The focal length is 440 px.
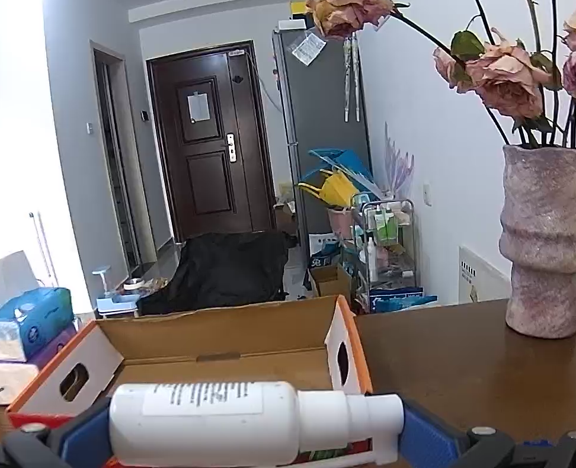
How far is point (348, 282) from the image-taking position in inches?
88.77

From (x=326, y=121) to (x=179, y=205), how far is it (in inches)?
91.57

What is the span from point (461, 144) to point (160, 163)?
3.791 metres

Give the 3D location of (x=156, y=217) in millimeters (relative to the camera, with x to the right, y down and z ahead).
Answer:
(-1303, -182, 4270)

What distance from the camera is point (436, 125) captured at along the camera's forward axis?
1.604 metres

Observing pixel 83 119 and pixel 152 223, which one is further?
pixel 152 223

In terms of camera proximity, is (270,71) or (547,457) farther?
(270,71)

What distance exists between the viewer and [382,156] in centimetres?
256.4

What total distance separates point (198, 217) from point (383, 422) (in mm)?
4750

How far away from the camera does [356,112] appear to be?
292.2 cm

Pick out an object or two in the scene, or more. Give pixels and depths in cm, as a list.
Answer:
- white spray bottle (211, 423): 11.0 cm

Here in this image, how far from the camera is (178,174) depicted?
15.254 feet

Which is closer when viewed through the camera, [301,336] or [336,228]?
[301,336]

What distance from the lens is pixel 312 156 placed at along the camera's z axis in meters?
2.914

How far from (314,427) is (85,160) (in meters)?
3.185

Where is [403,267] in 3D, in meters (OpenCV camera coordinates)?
(0.545, 0.149, 2.037)

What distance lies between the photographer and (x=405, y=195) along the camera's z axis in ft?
7.121

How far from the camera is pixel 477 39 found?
1.247ft
